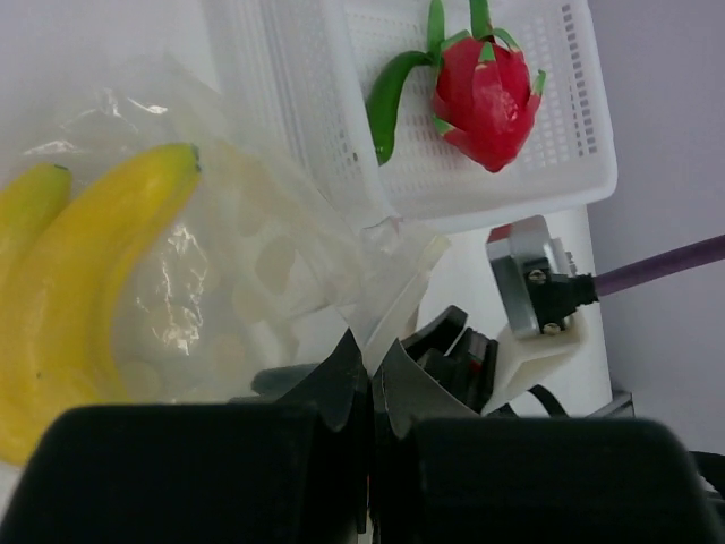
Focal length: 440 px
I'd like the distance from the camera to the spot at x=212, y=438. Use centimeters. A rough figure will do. 3 cm.
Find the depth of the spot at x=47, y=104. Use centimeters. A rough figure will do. 27 cm.
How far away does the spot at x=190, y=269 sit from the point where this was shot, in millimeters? 303 mm.
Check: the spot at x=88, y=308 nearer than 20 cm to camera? No.
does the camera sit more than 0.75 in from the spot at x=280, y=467 Yes.
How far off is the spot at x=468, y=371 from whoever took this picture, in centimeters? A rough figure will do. 18 cm.
